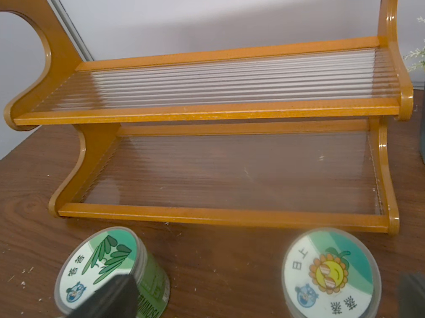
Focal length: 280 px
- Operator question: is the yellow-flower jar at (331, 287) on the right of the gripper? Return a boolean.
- True
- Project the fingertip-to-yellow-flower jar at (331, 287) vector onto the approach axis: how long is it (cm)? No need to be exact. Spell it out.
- Ten centimetres
